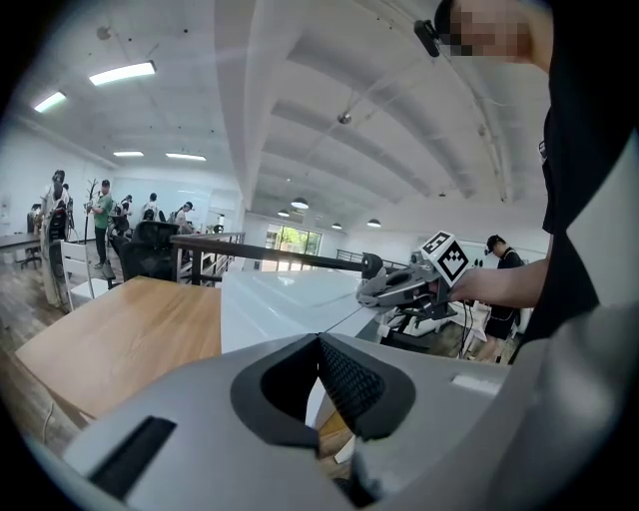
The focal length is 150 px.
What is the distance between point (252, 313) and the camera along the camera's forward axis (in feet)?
0.743

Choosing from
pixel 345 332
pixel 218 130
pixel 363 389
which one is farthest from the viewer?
pixel 218 130

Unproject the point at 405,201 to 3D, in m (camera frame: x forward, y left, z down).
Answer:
(5.192, -3.378, -2.176)

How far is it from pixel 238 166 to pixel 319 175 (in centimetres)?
306.9

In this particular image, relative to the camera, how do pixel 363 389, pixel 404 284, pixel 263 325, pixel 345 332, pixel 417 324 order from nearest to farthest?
pixel 363 389 → pixel 345 332 → pixel 263 325 → pixel 404 284 → pixel 417 324

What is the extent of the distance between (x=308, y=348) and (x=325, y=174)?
5195 millimetres

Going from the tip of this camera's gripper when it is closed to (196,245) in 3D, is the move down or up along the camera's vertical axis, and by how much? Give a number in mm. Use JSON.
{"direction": "up", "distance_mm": 129}

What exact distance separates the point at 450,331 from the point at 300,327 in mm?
3660

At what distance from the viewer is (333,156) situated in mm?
3671

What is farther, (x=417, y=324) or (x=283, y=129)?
(x=283, y=129)

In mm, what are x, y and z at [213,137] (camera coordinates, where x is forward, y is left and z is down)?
(2965, 2882, -3282)

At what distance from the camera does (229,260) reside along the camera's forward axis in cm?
331.1

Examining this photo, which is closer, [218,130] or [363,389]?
[363,389]

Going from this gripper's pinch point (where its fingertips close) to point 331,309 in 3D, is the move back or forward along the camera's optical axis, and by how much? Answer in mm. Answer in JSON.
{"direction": "forward", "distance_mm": 124}

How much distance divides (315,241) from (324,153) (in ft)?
10.353

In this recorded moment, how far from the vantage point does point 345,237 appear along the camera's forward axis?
6135 mm

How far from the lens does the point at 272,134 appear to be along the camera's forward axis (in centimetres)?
301.8

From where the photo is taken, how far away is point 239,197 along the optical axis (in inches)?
184.53

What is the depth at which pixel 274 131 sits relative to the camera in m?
2.921

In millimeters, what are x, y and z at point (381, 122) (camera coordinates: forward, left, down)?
(2229, -1228, -2630)

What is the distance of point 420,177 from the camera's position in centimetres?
371.0

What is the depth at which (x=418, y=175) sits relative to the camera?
3.661 m

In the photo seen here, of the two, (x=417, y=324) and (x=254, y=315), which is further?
(x=417, y=324)

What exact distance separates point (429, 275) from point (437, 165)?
4634 mm

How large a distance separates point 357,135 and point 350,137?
17.5 cm

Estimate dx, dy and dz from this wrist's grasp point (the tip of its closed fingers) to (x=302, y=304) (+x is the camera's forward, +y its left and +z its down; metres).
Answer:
(0.121, 0.034, 0.022)

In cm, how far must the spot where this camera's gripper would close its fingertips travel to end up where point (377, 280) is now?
18.5
